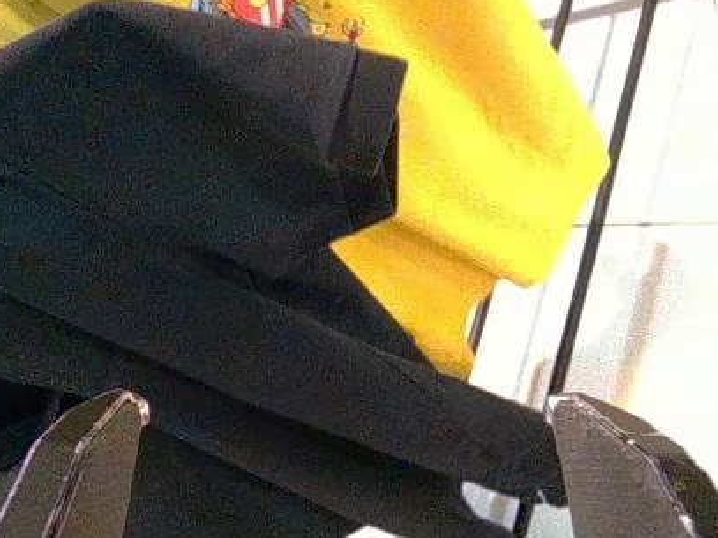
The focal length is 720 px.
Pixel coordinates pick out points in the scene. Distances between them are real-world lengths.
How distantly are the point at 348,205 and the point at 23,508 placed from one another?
252 millimetres

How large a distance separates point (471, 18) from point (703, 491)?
1.536 feet

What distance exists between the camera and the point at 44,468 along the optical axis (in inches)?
3.06

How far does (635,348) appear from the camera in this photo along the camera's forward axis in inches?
32.80

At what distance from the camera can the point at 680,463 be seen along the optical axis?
3.35 inches

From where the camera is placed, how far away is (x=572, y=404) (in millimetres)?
107

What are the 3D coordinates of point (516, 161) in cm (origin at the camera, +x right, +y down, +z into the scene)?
(12.1, -8.3, 58.0)

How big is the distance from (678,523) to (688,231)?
850 mm

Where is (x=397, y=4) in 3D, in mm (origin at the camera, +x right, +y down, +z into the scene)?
(24, -171, 484)

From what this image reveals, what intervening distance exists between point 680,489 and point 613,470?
1.3 centimetres

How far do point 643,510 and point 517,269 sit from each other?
1.795 ft

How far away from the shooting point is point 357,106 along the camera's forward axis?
0.285 meters

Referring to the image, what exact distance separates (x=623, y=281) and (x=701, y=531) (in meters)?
0.846

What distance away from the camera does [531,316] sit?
92.5cm

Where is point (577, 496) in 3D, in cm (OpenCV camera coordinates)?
(3.1, 3.3, 10.4)

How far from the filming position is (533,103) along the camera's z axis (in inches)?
21.93

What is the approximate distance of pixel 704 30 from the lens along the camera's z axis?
0.950m

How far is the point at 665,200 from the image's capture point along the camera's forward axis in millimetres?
888
